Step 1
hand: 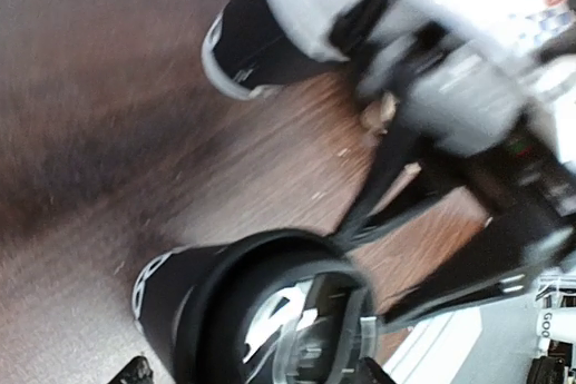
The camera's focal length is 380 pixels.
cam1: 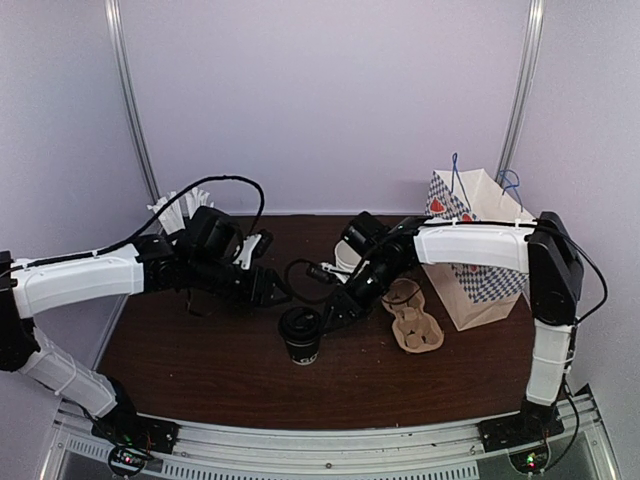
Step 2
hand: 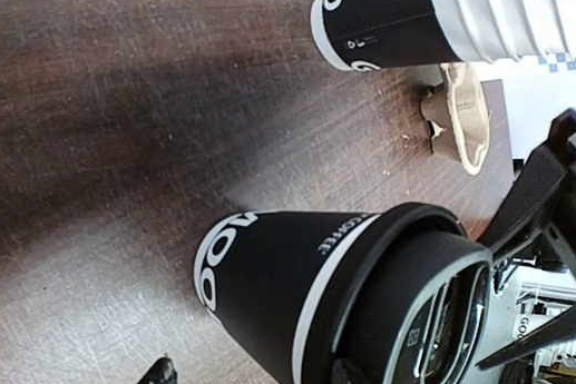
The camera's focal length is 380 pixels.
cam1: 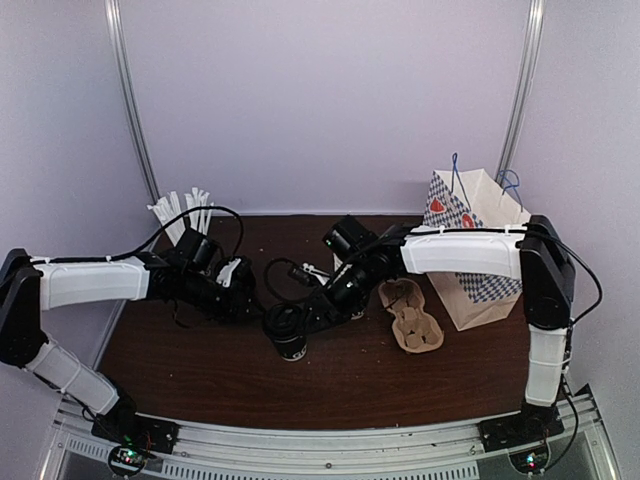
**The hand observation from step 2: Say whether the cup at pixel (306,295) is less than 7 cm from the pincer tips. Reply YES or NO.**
YES

